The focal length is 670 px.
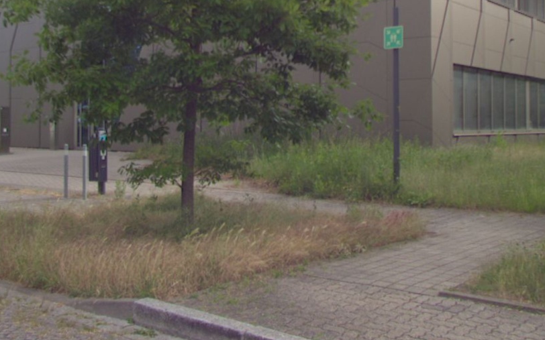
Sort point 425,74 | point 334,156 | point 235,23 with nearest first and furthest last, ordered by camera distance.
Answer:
1. point 235,23
2. point 334,156
3. point 425,74

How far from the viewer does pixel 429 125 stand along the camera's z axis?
19.8m

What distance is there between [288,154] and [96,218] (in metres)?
8.27

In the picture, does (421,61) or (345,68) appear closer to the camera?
(345,68)

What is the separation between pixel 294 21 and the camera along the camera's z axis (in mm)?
6862

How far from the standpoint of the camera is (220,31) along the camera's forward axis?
24.0ft

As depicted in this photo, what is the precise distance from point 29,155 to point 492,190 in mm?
22154

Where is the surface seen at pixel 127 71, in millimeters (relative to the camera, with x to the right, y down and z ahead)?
(-1878, -1231, 8487)

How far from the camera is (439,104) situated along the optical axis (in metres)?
20.0

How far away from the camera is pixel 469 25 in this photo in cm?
2157

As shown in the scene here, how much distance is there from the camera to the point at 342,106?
913 centimetres

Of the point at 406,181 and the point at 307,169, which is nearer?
the point at 406,181

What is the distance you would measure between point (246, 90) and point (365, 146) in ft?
30.2

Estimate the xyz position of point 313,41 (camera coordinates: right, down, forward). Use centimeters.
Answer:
(46, -141, 745)

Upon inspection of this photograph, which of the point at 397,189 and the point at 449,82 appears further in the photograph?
the point at 449,82

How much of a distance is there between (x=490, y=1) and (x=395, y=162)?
11189 millimetres

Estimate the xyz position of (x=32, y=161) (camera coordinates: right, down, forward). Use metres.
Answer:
(-9.13, -0.31, 25.18)

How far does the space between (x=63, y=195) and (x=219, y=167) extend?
22.1 feet

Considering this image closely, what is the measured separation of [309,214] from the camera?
9.89 meters

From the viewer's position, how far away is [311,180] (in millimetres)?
13663

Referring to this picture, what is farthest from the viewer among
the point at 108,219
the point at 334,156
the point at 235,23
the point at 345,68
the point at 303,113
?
the point at 334,156

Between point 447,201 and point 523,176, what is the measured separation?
97.4 inches

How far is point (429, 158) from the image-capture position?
16.9 metres
